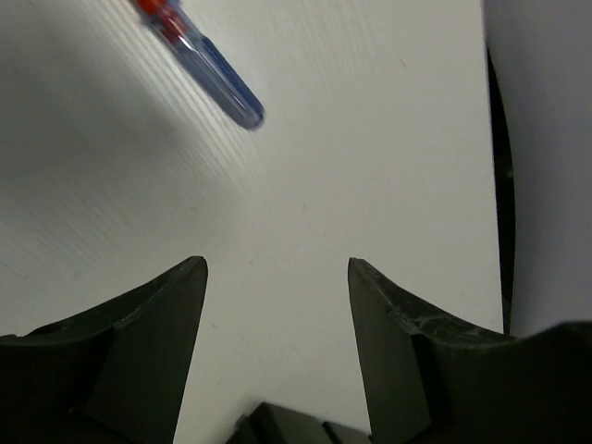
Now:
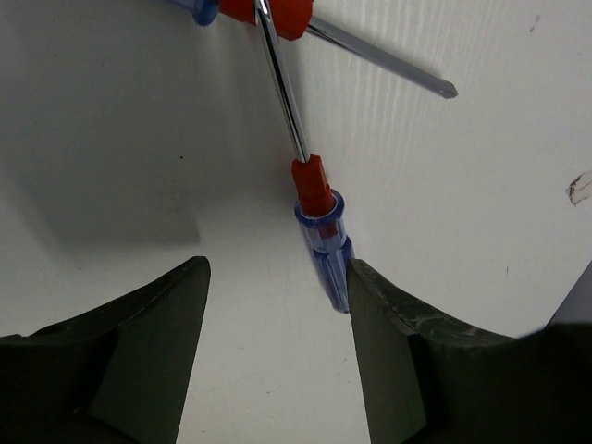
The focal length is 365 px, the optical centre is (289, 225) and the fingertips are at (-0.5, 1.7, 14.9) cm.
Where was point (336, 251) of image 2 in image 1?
[198, 51]
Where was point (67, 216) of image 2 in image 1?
out of view
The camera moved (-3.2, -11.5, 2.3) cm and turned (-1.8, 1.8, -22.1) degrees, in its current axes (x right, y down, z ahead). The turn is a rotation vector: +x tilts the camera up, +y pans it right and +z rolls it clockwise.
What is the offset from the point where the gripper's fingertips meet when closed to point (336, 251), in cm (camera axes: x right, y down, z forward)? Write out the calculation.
Same point in image 1: (198, 51)
Lens distortion: small
Without the rotation = (198, 51) rotated by (1.8, -1.8, 22.1) degrees = (261, 12)
Shift in y = 12 - 251 = -239 px
Pixels from centre = 12 - 225 = -213 px
Depth = (focal length * move down - pixels from centre * move ahead) / shift = (365 * (-11.5) - (-213) * 2.3) / (-239) = (-4197.5 - (-489.9)) / (-239) = -3707.6 / (-239) = 15.5 cm
Right of the camera = (x - centre x) * depth / focal length = (336 - 289) * 15.5 / 365 = 2.0 cm
Down from the camera = (y - centre y) * depth / focal length = (251 - 225) * 15.5 / 365 = 1.1 cm
From the fingertips = (right, down, depth) - fingertips = (2.0, 1.1, 15.5) - (-0.5, 1.7, 14.9) = (2.5, -0.6, 0.6) cm
Between the fingers? maybe
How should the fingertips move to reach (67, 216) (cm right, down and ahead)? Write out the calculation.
Same point in image 1: out of view, so can't triangulate
Estimated depth: about 13.7 cm
Right of the camera: about -8.5 cm
Down from the camera: about -0.3 cm
From the fingertips = (right, down, depth) - fingertips = (-8.5, -0.3, 13.7) - (-0.5, 1.7, 14.9) = (-8.0, -2.0, -1.2) cm
Between the fingers? no
